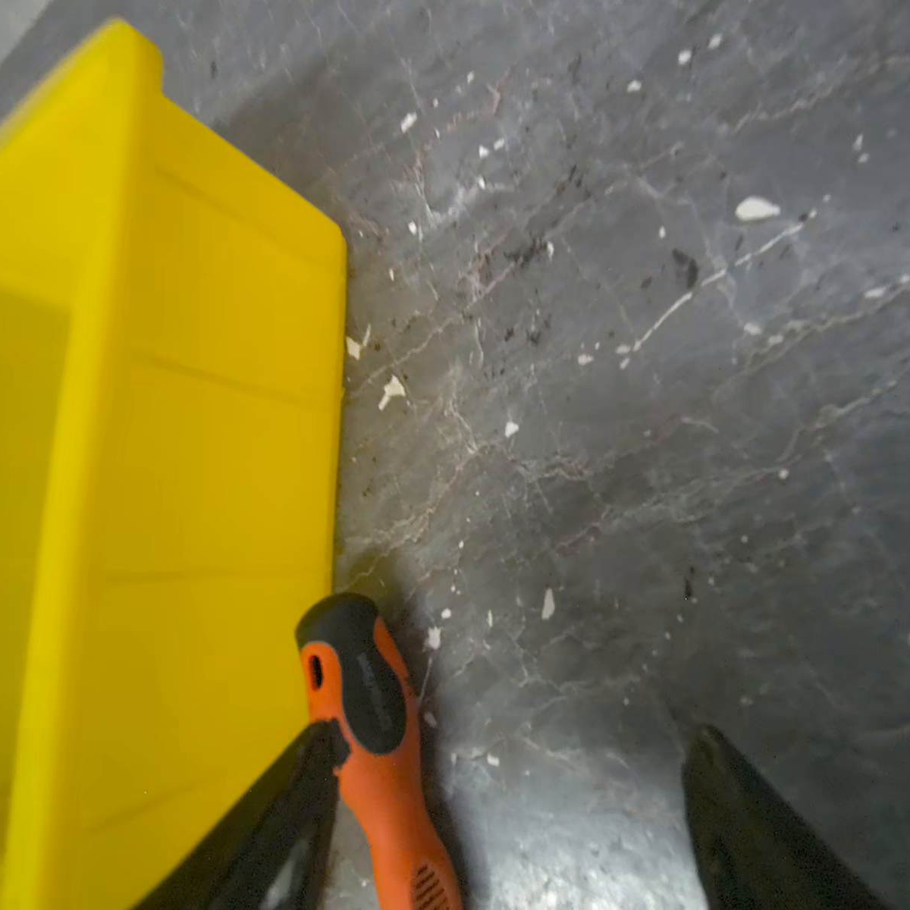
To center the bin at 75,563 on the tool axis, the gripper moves 3.3 in left and 1.0 in up.
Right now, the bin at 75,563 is 3.5 in from the gripper tips.
